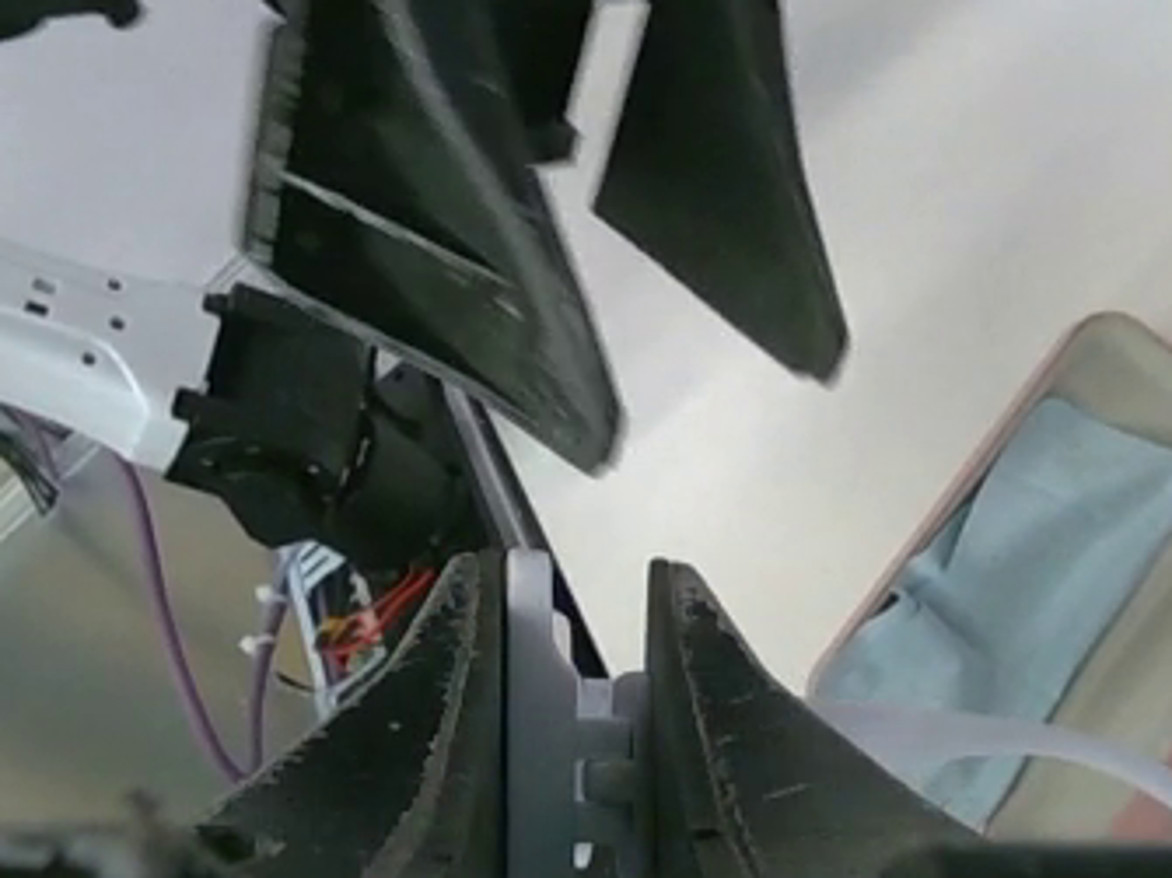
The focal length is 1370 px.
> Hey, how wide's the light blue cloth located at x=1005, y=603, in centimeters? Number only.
5.9
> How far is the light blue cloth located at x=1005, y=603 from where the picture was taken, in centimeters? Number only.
42.7
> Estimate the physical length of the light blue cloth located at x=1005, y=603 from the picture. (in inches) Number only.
4.2
